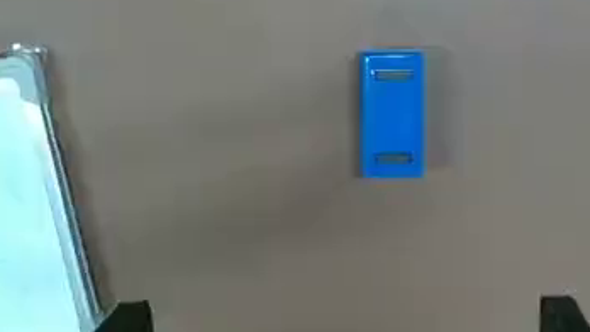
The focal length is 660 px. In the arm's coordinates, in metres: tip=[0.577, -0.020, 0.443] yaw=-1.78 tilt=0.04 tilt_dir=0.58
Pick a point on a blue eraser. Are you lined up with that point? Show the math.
Blue eraser: pixel (392, 73)
Going straight down, the gripper lands at: (392, 94)
Error right in the image ≈ 0.000 m
Error up in the image ≈ 0.017 m
Image right, in the arm's axes = (cos(yaw), sin(yaw)) = (cos(-1.78), sin(-1.78)) = (-0.208, -0.978)
Image up, in the arm's axes = (-sin(yaw), cos(yaw)) = (0.978, -0.208)
Move = error right * image right + error up * image up = 0.000 * (-0.208, -0.978) + 0.017 * (0.978, -0.208) = (0.017, -0.004) m
Target = tip + move = (0.577, -0.020) + (0.017, -0.004) = (0.594, -0.024) m
Distance to move = sqrt(0.017^2 + (-0.004)^2) = 0.017 m
Lined up (within 0.02 m)? 0.017 < 0.02, so yes
